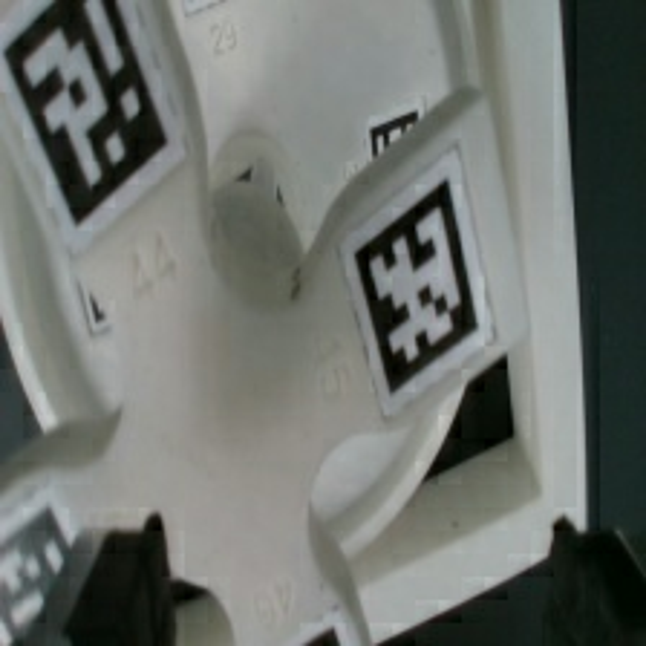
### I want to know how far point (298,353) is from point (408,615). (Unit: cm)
14.9cm.

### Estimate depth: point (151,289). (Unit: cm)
8.7cm.

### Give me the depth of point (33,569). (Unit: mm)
98mm.

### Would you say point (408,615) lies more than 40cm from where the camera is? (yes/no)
No.

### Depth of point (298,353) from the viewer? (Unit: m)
0.092m.

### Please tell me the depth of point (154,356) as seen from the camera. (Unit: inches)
3.5in.

